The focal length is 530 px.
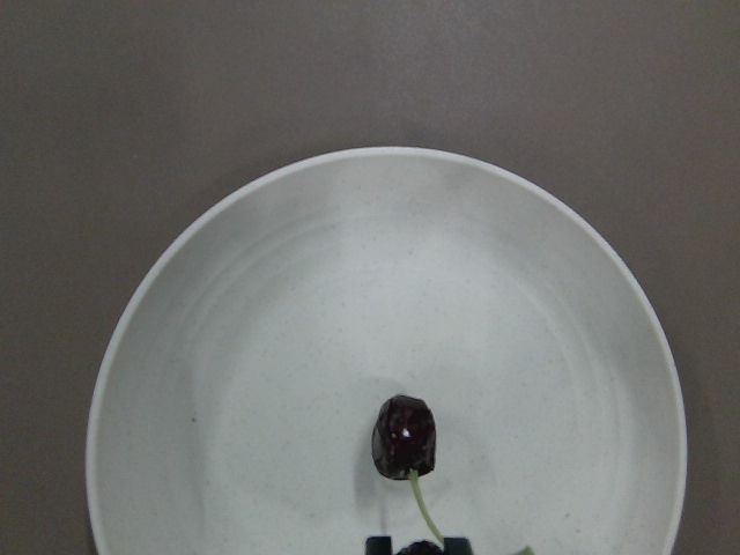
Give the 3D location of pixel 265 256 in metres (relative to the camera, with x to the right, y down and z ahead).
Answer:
(-0.038, -0.007, 0.192)

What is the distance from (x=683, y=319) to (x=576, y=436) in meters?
0.069

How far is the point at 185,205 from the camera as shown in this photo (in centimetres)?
20.1

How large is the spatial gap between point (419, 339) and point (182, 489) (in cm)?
9.8

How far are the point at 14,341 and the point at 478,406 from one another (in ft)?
0.555

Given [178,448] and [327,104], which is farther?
[327,104]

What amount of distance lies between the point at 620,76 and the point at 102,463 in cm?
24.6

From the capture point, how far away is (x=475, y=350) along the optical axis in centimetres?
20.4

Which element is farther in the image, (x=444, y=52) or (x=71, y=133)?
(x=444, y=52)

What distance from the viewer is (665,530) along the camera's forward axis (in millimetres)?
183

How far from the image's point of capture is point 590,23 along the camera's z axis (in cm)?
23.0

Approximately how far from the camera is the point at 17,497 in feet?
0.602

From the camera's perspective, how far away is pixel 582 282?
197 millimetres

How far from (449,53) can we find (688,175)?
0.376ft

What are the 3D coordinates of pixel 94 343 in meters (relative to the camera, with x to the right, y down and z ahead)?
(-0.100, 0.025, 0.192)

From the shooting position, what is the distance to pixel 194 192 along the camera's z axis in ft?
0.664

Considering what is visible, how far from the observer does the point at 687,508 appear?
8.36 inches

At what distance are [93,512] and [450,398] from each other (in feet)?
0.404

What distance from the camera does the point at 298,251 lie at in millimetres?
196

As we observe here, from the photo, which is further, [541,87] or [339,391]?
[541,87]

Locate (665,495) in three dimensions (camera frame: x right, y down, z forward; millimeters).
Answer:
(103, 77, 187)
